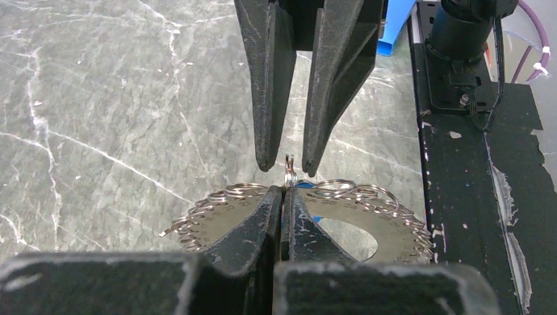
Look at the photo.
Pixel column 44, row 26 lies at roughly 535 mm from the camera.
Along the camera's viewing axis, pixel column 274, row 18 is 137 mm out.
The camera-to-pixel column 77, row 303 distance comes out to 32 mm.
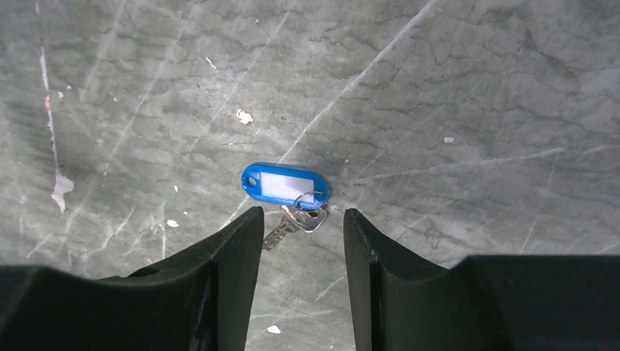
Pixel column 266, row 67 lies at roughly 147 mm from the camera.
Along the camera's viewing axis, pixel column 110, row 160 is 193 mm out.
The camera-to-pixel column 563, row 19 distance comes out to 115 mm.
